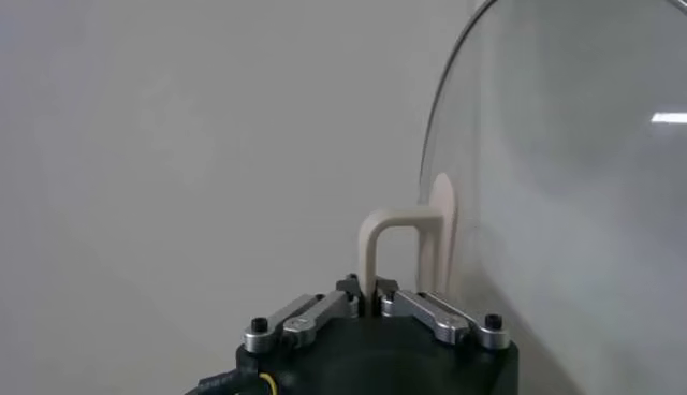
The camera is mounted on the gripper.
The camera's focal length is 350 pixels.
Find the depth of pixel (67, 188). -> 62.7 centimetres
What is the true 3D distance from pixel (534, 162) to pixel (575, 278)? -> 13.3 centimetres
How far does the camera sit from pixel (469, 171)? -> 60.2 centimetres
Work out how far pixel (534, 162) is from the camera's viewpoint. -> 39.5 centimetres
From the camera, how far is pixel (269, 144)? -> 60.0 centimetres
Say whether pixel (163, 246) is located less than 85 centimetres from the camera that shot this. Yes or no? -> Yes
